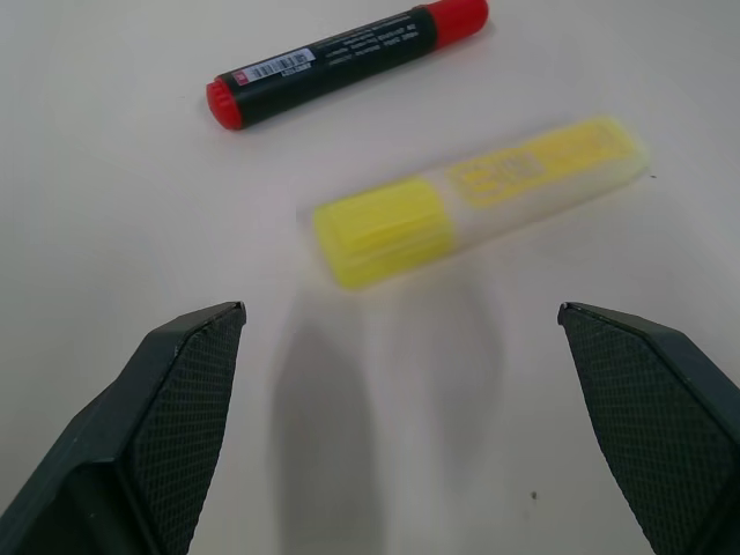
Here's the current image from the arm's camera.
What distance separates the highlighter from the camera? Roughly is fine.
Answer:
5 in
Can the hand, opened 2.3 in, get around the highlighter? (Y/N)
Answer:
Y
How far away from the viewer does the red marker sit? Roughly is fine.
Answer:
6 in
